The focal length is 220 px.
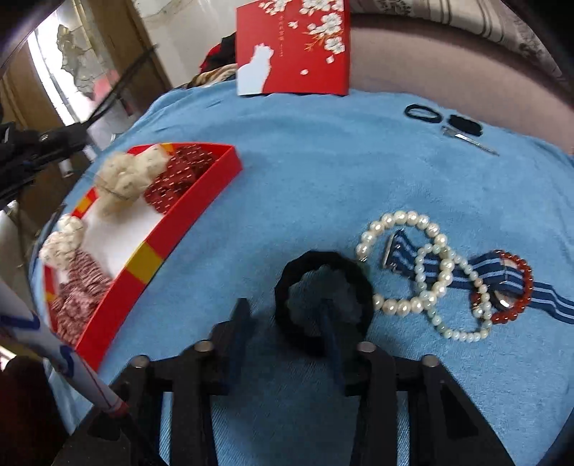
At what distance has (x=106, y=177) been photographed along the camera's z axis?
0.220 meters

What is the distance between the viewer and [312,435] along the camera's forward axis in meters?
0.080

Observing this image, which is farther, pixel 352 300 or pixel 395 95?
pixel 395 95

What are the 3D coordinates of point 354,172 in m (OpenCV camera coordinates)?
(0.060, -0.063, 0.171)

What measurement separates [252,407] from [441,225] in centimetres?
16.4

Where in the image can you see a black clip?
(465,124)

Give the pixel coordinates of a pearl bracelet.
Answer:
(402, 258)

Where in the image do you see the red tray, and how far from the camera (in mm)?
(179, 222), 168 mm

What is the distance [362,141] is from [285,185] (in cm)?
9.6

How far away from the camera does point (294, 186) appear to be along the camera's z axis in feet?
0.582

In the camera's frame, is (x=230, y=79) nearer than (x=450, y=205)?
No

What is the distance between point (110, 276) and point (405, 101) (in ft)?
1.512

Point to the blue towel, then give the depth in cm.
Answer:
(323, 161), 18.7 cm

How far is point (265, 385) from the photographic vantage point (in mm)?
101

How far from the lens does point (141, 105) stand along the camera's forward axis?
0.780 m

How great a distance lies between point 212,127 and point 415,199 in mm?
285

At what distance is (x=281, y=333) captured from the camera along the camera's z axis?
11.5 centimetres

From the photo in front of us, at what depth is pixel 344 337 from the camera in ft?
0.277

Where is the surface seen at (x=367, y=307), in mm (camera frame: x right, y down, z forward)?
(45, 32, 110)

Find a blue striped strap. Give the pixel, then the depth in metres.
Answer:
(463,280), 0.104 metres

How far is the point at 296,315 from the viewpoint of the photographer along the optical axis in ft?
0.392

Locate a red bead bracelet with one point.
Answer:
(517, 287)
